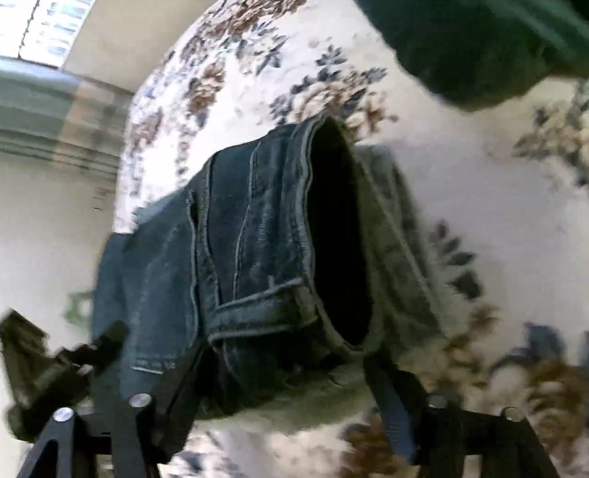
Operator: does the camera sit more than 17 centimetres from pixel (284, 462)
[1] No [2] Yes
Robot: [2]
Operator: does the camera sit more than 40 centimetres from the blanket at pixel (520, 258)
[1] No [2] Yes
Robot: [1]
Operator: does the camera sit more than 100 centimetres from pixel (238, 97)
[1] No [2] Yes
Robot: [1]
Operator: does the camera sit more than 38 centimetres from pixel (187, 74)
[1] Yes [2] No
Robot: [1]
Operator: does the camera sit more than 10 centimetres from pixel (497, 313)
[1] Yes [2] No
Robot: [1]
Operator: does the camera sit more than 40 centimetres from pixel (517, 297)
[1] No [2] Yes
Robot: [1]
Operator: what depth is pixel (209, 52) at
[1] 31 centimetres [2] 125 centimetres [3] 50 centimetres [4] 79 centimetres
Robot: [4]
